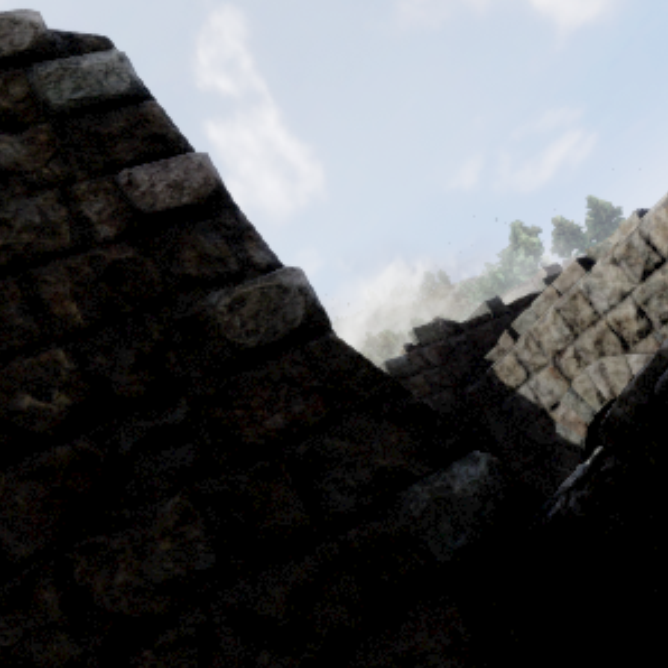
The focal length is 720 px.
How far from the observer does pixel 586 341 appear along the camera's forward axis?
9120 millimetres

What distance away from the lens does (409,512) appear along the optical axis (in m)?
3.59

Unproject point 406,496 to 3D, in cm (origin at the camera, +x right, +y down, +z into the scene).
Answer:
(36, 79, 361)

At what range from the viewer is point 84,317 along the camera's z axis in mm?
3634

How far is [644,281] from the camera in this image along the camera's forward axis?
8.07m

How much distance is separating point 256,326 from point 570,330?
21.1 feet

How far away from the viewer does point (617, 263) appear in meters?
8.29

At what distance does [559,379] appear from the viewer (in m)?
9.77

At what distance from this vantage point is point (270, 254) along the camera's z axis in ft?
13.5

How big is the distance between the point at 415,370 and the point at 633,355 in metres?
3.75

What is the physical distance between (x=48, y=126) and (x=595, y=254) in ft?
21.9

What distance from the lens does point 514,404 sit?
10.8m

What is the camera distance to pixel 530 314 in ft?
32.3

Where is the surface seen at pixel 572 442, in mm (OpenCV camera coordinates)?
(3185, 1422, 9831)

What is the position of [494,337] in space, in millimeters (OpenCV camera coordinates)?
(2699, 15, 12292)
